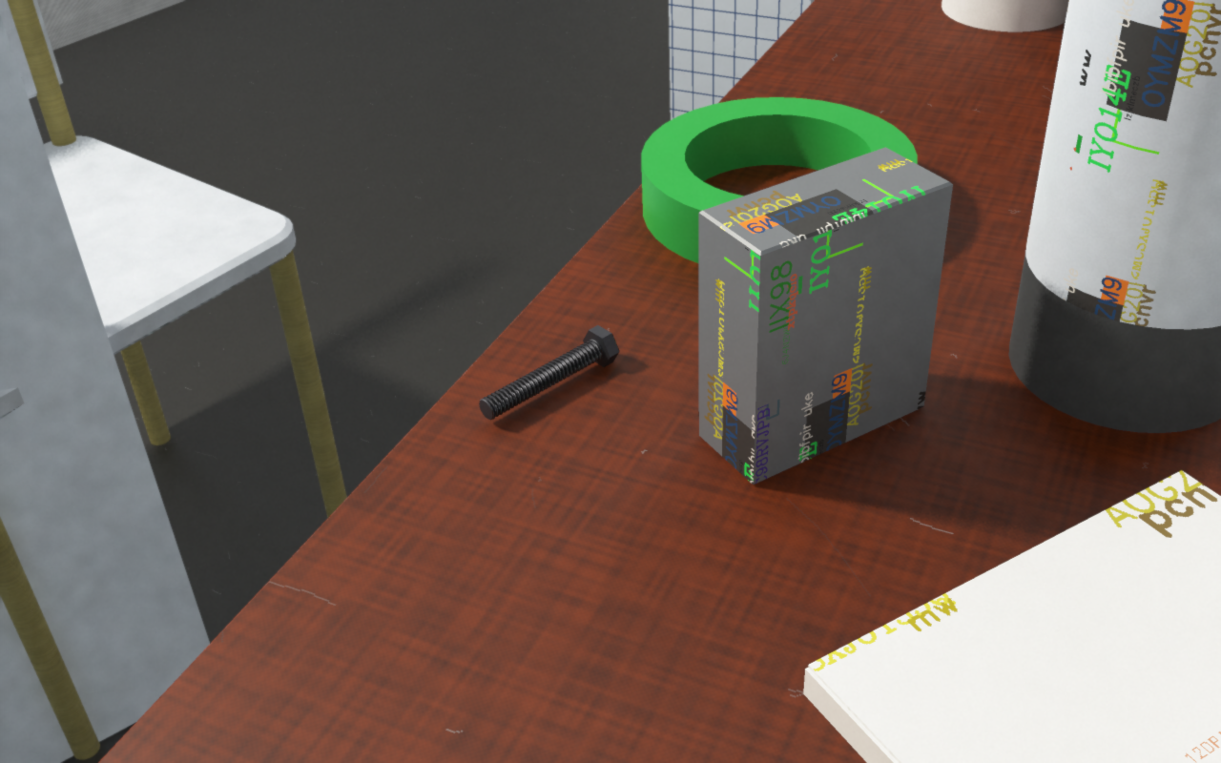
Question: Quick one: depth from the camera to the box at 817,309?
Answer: Estimated at 37.0 centimeters.

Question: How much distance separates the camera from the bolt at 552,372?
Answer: It's about 43.3 centimeters away.

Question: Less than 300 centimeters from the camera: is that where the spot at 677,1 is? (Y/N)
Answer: Y

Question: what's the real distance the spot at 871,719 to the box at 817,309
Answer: Roughly 11.9 centimeters in a straight line.

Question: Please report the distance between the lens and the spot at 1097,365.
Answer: 40.1 centimeters, roughly.

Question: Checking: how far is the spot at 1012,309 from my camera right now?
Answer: Estimated at 46.8 centimeters.

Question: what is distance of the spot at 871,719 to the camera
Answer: Its depth is about 31.0 centimeters.

